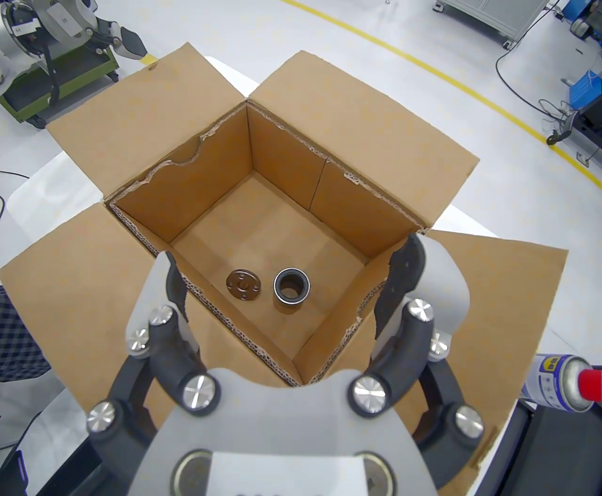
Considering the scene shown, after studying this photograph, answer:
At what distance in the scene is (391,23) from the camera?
2.02 metres

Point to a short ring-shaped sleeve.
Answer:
(292, 286)

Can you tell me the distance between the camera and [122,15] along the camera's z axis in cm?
182.5

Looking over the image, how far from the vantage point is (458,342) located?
0.17 m

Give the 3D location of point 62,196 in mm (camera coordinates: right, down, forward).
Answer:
(-446, -81, 403)

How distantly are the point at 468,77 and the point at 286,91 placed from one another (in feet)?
7.88

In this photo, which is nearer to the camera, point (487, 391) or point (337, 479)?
point (337, 479)

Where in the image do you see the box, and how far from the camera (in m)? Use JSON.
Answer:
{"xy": [352, 127], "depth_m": 0.293}

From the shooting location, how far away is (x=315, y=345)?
0.29m

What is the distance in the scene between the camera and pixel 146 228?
31.9 centimetres

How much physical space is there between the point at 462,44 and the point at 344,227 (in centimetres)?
292.6

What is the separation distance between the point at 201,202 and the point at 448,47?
2.85m

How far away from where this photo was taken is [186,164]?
0.31m

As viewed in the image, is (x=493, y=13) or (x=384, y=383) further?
(x=493, y=13)

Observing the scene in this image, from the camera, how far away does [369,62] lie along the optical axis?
5.654 feet

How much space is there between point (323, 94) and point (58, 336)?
399mm

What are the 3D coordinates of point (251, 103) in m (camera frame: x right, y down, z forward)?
(-0.061, -0.194, 0.316)

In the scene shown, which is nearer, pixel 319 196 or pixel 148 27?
pixel 319 196

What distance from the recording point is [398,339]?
0.07 m
